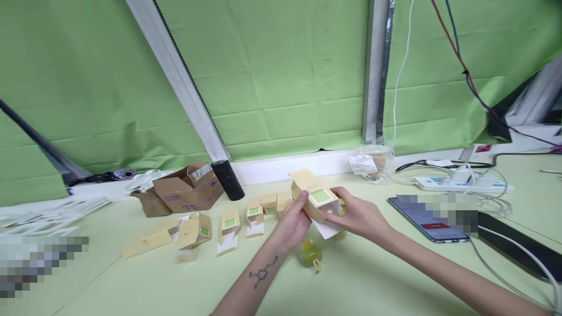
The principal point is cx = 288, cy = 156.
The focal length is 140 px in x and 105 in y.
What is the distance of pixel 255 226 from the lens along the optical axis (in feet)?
1.392

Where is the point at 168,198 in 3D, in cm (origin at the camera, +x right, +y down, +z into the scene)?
(-44.9, 20.7, 52.6)

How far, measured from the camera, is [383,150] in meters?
0.514

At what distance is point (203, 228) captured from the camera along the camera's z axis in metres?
0.423

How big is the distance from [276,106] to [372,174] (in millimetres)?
553

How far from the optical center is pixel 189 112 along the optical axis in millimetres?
591

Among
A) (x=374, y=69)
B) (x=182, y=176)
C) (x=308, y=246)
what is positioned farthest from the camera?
(x=182, y=176)

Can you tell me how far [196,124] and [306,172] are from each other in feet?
1.911

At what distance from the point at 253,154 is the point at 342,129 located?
49.5 centimetres

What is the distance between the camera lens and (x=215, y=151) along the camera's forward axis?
0.687 meters

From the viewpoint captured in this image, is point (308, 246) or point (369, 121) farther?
point (369, 121)

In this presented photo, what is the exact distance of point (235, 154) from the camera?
76.1 cm

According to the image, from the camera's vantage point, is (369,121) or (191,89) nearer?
(191,89)

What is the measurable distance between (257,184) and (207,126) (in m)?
0.422

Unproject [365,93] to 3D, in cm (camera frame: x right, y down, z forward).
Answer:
(32.6, -35.7, 60.0)

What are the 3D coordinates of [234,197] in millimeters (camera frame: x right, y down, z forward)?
(-230, 231, 590)

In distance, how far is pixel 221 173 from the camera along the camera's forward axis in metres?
0.524

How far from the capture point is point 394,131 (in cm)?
59.3

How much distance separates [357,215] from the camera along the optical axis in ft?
0.758

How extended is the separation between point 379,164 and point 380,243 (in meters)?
0.439

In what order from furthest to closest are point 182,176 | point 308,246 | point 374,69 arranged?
1. point 182,176
2. point 374,69
3. point 308,246

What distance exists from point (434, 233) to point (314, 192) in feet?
1.089
